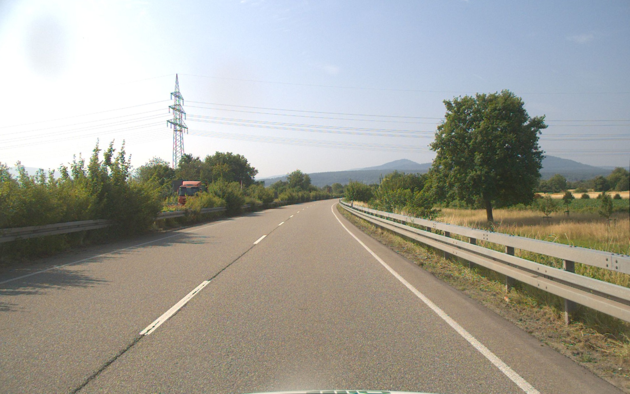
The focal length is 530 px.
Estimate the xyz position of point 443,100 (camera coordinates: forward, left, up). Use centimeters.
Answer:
(6813, -1584, 1138)

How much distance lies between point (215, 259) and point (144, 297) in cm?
508

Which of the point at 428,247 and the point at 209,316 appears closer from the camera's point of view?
the point at 209,316

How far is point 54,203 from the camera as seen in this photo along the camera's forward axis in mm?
14134

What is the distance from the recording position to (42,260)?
543 inches

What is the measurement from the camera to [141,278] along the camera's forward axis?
10.4m

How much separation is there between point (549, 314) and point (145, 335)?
5275 millimetres

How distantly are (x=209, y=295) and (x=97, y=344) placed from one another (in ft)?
9.37

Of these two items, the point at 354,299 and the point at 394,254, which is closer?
the point at 354,299

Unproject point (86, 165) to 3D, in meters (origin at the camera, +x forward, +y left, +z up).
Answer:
(18.57, 8.17, 0.94)

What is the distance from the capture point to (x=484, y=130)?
6349cm

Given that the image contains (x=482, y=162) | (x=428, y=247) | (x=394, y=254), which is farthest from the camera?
(x=482, y=162)

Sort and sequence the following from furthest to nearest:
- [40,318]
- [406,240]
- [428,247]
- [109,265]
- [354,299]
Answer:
[406,240], [428,247], [109,265], [354,299], [40,318]

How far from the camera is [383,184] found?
50.9 m

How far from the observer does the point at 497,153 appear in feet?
207

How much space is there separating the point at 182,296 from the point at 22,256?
23.2ft

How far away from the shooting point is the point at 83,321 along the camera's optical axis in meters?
6.58

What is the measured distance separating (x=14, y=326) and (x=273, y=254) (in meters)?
8.64

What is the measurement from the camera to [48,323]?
6630 mm

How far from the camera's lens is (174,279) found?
10.1m

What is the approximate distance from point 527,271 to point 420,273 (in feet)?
13.0

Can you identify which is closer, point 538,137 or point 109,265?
point 109,265

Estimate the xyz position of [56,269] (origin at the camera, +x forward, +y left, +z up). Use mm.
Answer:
(11580, 5755, -1569)
